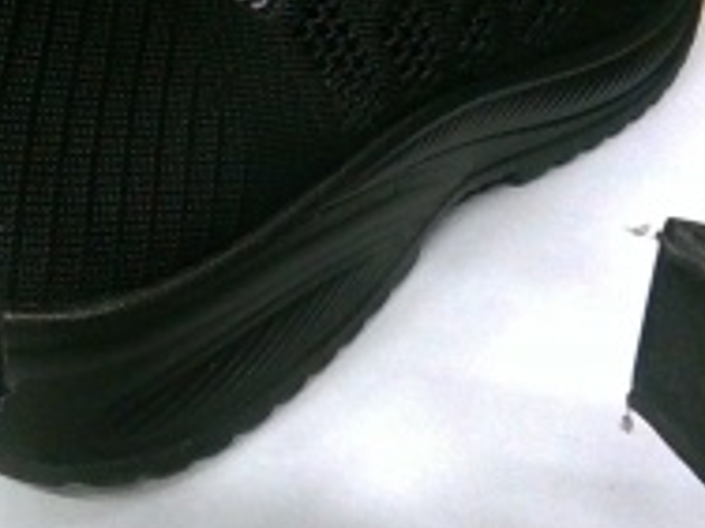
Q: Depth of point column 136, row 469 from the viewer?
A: Approx. 0.144 m
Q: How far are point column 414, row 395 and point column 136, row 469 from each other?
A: Approx. 0.054 m
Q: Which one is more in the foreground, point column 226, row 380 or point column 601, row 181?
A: Point column 226, row 380
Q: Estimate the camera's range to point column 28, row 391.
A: Approx. 0.127 m
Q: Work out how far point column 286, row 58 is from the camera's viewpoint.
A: Approx. 0.143 m
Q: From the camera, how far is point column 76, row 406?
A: Approx. 0.131 m
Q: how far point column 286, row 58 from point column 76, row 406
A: Approx. 0.070 m
